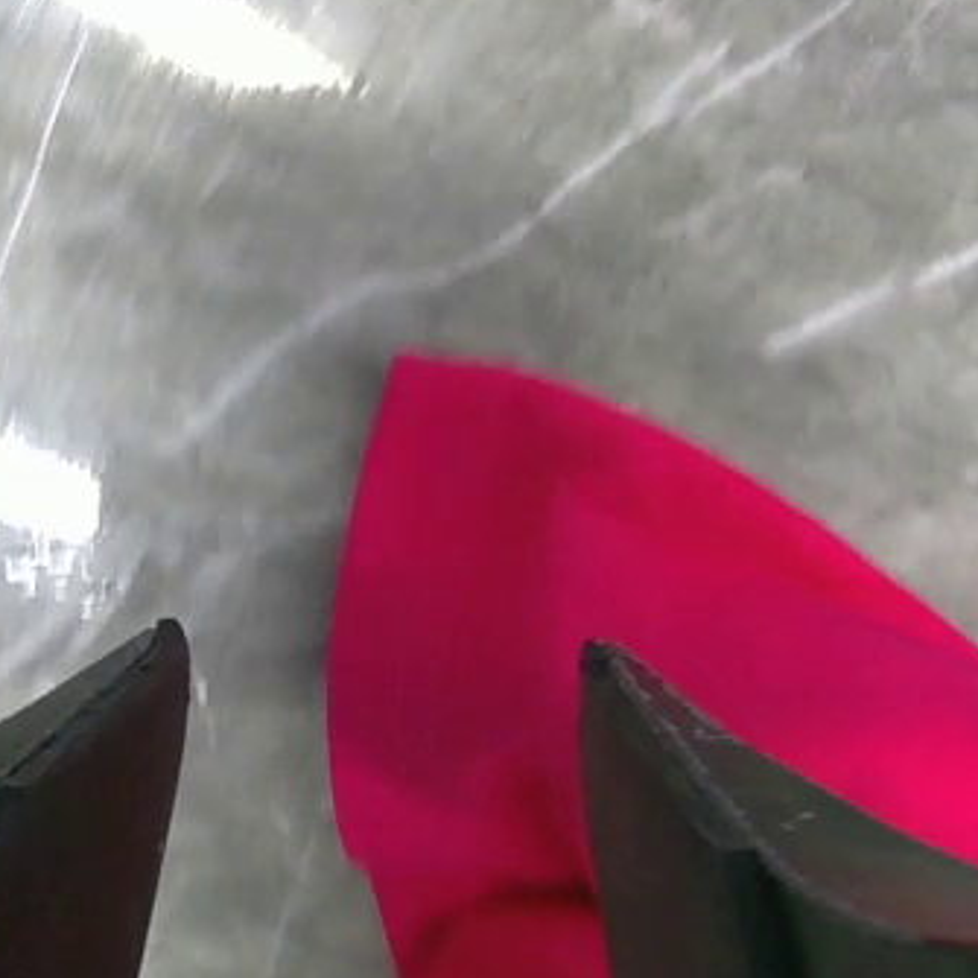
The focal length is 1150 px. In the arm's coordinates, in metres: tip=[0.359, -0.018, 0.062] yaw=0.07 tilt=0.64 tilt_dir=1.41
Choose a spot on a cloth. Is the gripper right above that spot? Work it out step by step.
Cloth: at (529, 521)
Going straight down, the gripper lands at: (346, 561)
Gap right in the image ≈ 0.031 m
Gap up in the image ≈ 0.008 m
Image right, in the arm's axes = (cos(yaw), sin(yaw)) = (cos(0.07), sin(0.07)) = (0.998, 0.070)
Image up, in the arm's axes = (-sin(yaw), cos(yaw)) = (-0.070, 0.998)
Move = gap right × image right + gap up × image up = 0.031 × (0.998, 0.070) + 0.008 × (-0.070, 0.998) = (0.030, 0.010) m
New position = tip + move = (0.359, -0.018) + (0.030, 0.010) = (0.389, -0.008) m
Distance to move = √(0.030² + 0.010²) = 0.032 m
Lined up (within 0.02 m)? 0.032 ≥ 0.02, so no
